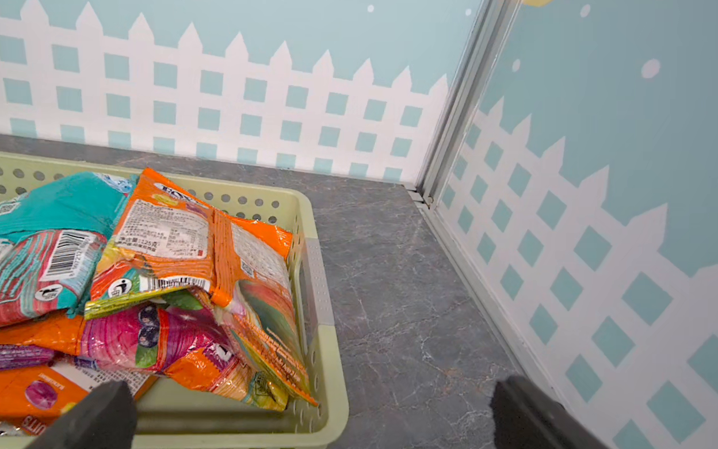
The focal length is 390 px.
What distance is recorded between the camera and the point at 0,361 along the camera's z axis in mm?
188

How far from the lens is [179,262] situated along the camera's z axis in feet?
0.664

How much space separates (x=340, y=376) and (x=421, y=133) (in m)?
0.476

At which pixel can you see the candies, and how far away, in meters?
[102, 286], 0.178 meters

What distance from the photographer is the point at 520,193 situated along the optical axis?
0.502m

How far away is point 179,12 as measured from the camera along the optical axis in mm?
445

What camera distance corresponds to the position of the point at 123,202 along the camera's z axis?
0.252 m

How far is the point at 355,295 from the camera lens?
0.394 metres

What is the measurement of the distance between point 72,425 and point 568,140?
1.560 feet

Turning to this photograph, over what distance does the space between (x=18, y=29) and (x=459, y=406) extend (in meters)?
0.610

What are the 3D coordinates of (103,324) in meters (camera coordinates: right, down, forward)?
(-0.139, 0.051, 0.199)

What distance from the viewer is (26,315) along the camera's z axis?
173mm

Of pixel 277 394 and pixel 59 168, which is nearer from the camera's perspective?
pixel 277 394

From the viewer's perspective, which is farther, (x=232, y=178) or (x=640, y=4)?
(x=232, y=178)

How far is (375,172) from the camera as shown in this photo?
0.645 m

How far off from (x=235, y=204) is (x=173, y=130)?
26.4 cm

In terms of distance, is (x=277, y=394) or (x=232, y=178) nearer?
(x=277, y=394)

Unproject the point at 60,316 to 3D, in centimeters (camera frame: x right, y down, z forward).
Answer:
(-15.9, 4.6, 19.2)
